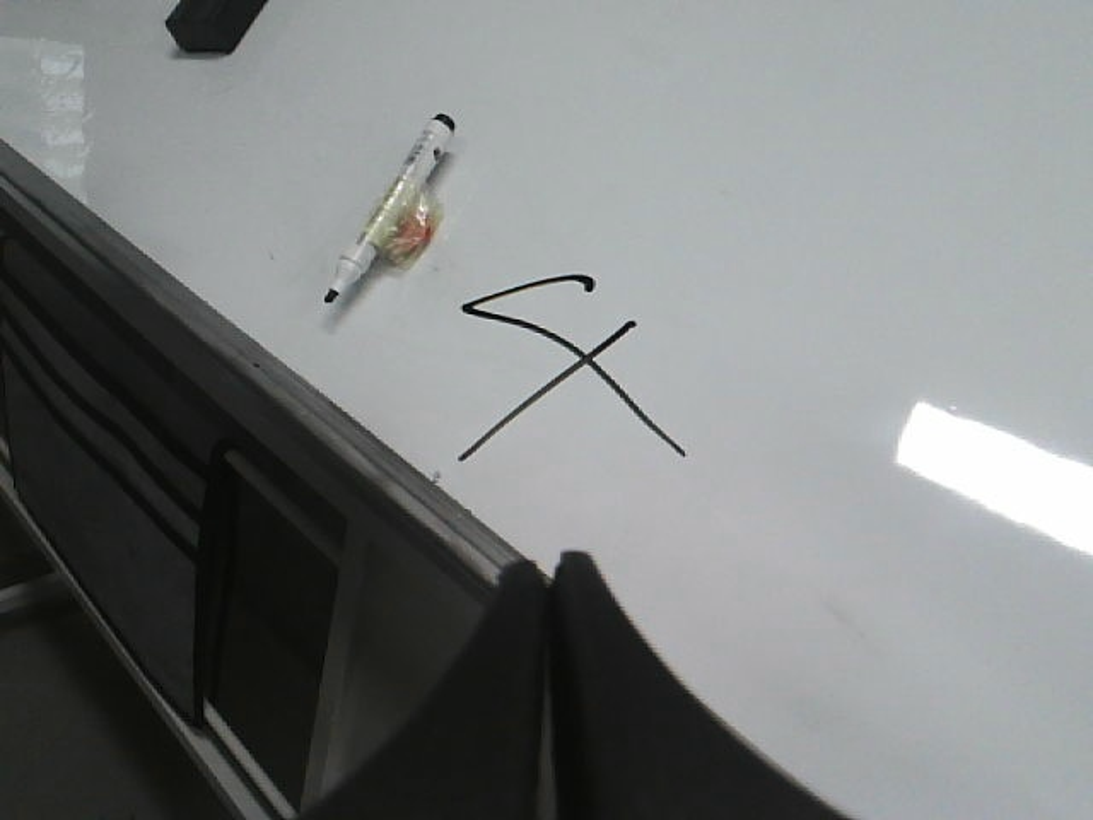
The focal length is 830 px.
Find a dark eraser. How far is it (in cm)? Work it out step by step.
Position in the image: (202, 33)
Edge pixels: (168, 26), (248, 26)
Span in the image = 248 - 168 = 80 px
True span ≈ 6.0 cm
Depth = focal length · true span / span in the image = 830 · 6.0 / 80 = 62.2 cm
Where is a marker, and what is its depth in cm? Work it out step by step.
Position in the image: (427, 152)
Edge pixels: (328, 303), (450, 116)
Span in the image = √((450 - 328)² + (303 - 116)²) = 223 px
True span ≈ 13.1 cm
Depth = focal length · true span / span in the image = 830 · 13.1 / 223 = 48.8 cm
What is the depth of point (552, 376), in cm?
40.3
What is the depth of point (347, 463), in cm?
40.7
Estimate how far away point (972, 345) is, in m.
0.349
